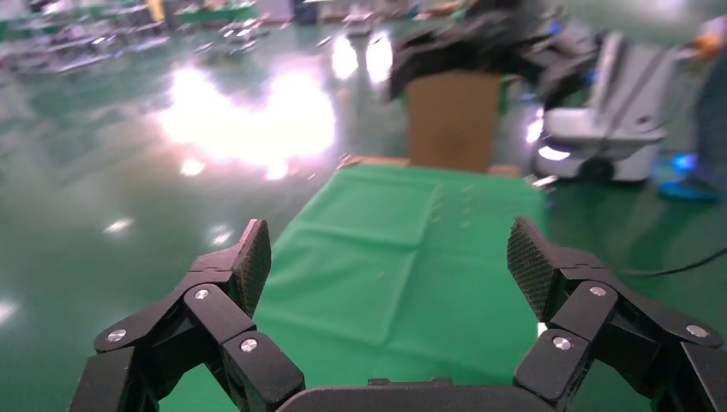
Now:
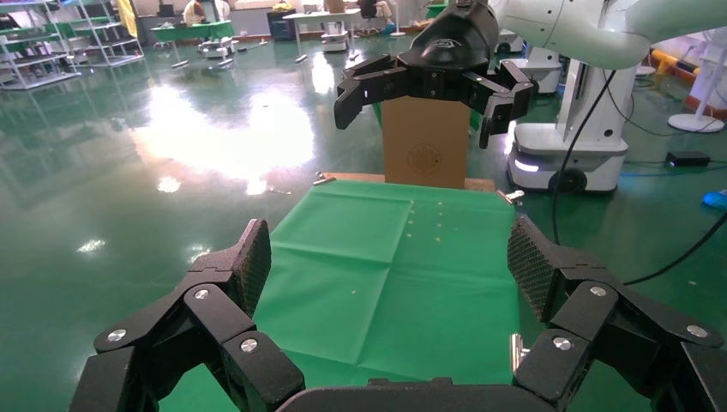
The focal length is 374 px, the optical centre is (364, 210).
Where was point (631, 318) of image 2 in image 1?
on the gripper
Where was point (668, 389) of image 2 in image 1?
on the gripper
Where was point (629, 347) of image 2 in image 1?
on the gripper
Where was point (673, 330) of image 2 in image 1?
on the gripper
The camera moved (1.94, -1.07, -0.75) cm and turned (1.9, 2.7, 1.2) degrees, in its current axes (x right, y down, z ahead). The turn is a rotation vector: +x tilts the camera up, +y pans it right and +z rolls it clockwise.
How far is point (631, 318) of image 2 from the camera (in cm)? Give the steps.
Same point in image 1: it moves with the camera, so can't triangulate
Depth ≈ 10.1 cm
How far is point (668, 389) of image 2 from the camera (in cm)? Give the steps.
Same point in image 1: it moves with the camera, so can't triangulate
Depth ≈ 8.9 cm
